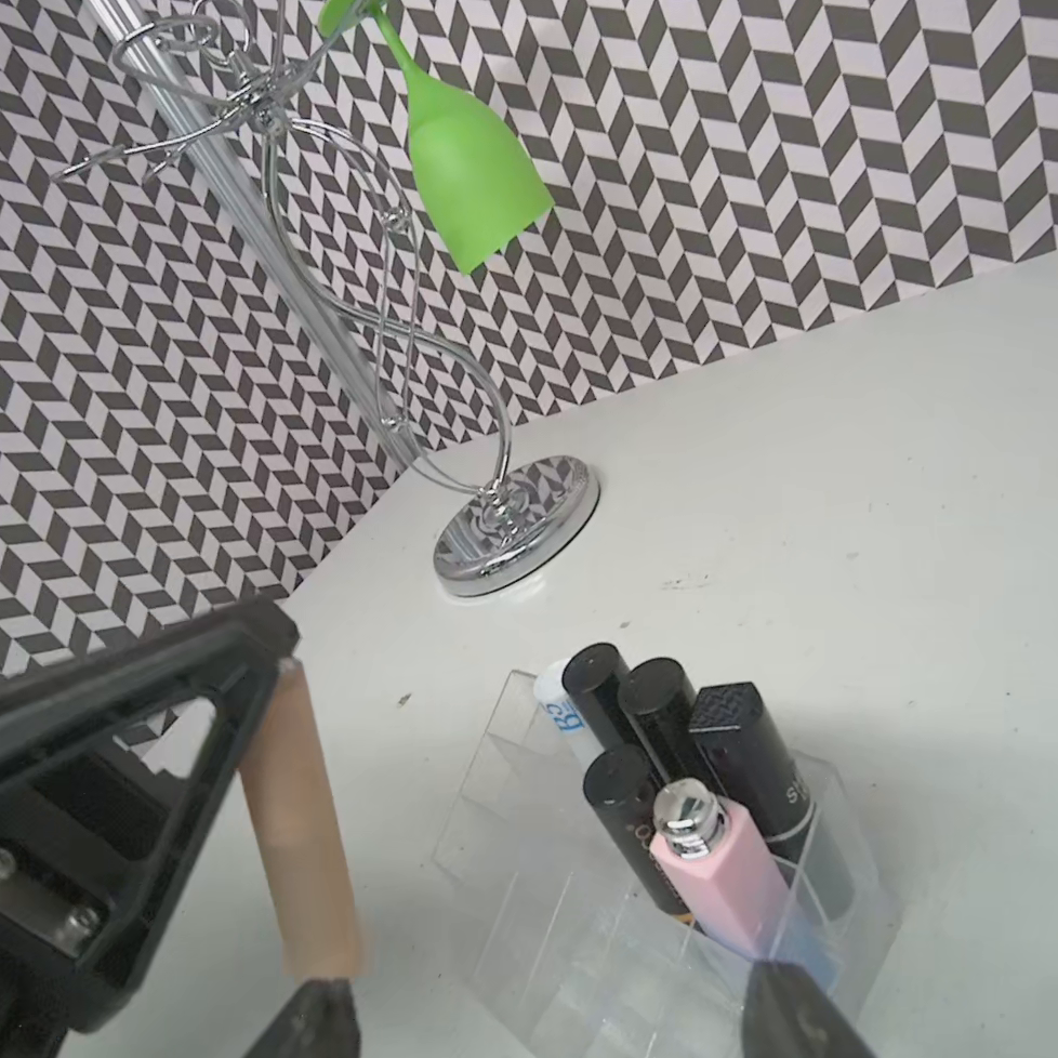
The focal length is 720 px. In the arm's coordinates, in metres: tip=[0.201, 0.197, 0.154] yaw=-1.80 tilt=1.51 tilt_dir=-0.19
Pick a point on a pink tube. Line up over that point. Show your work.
Pink tube: at (723, 881)
Going straight down, the gripper lands: below the image
Offset right in the image ≈ 0.017 m
Offset up in the image ≈ 0.059 m
Image right, in the arm's axes = (cos(yaw), sin(yaw)) = (cos(-1.80), sin(-1.80)) = (-0.227, -0.974)
Image up, in the arm's axes = (-sin(yaw), cos(yaw)) = (0.974, -0.227)
Move = offset right × image right + offset up × image up = 0.017 × (-0.227, -0.974) + 0.059 × (0.974, -0.227) = (0.054, -0.030) m
New position = tip + move = (0.201, 0.197) + (0.054, -0.030) = (0.255, 0.167) m
Length of the move = √(0.054² + (-0.030)²) = 0.062 m
Lined up before the move (within 0.02 m)? 0.062 ≥ 0.02, so no
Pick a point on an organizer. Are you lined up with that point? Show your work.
Organizer: at (625, 1050)
Going straight down, the gripper lands: below the image
Offset right in the image ≈ -0.043 m
Offset up in the image ≈ 0.076 m
Image right, in the arm's axes = (cos(yaw), sin(yaw)) = (cos(-1.80), sin(-1.80)) = (-0.227, -0.974)
Image up, in the arm's axes = (-sin(yaw), cos(yaw)) = (0.974, -0.227)
Move = offset right × image right + offset up × image up = -0.043 × (-0.227, -0.974) + 0.076 × (0.974, -0.227) = (0.084, 0.025) m
New position = tip + move = (0.201, 0.197) + (0.084, 0.025) = (0.285, 0.222) m
Length of the move = √(0.084² + 0.025²) = 0.088 m
Lined up (within 0.02 m)? 0.088 ≥ 0.02, so no
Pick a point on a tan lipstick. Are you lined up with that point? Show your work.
Tan lipstick: at (301, 825)
Going straight down, the gripper lands: below the image
Offset right in the image ≈ -0.067 m
Offset up in the image ≈ 0.067 m
Image right, in the arm's axes = (cos(yaw), sin(yaw)) = (cos(-1.80), sin(-1.80)) = (-0.227, -0.974)
Image up, in the arm's axes = (-sin(yaw), cos(yaw)) = (0.974, -0.227)
Move = offset right × image right + offset up × image up = -0.067 × (-0.227, -0.974) + 0.067 × (0.974, -0.227) = (0.080, 0.050) m
New position = tip + move = (0.201, 0.197) + (0.080, 0.050) = (0.281, 0.247) m
Length of the move = √(0.080² + 0.050²) = 0.094 m
Lined up (within 0.02 m)? 0.094 ≥ 0.02, so no
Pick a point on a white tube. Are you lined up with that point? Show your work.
White tube: at (553, 704)
Going straight down, the gripper lands: below the image
Offset right in the image ≈ -0.019 m
Offset up in the image ≈ 0.131 m
Image right, in the arm's axes = (cos(yaw), sin(yaw)) = (cos(-1.80), sin(-1.80)) = (-0.227, -0.974)
Image up, in the arm's axes = (-sin(yaw), cos(yaw)) = (0.974, -0.227)
Move = offset right × image right + offset up × image up = -0.019 × (-0.227, -0.974) + 0.131 × (0.974, -0.227) = (0.132, -0.011) m
New position = tip + move = (0.201, 0.197) + (0.132, -0.011) = (0.333, 0.186) m
Length of the move = √(0.132² + (-0.011)²) = 0.132 m
Lined up (within 0.02 m)? 0.132 ≥ 0.02, so no
